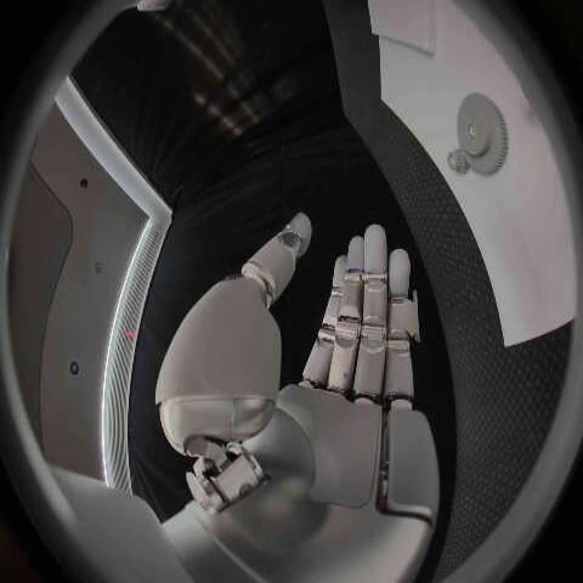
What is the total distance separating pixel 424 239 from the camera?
22.5cm

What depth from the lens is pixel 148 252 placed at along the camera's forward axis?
4.779ft

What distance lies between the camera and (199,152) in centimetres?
113.9

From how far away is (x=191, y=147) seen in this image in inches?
42.91

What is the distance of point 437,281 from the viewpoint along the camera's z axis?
20.5cm

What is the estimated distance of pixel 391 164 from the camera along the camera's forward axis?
27.5cm

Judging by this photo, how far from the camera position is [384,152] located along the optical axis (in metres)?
0.288

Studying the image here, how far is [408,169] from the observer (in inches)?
8.58

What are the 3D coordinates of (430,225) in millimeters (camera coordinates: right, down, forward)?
(214, -83, 198)

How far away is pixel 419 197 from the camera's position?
21.1 centimetres
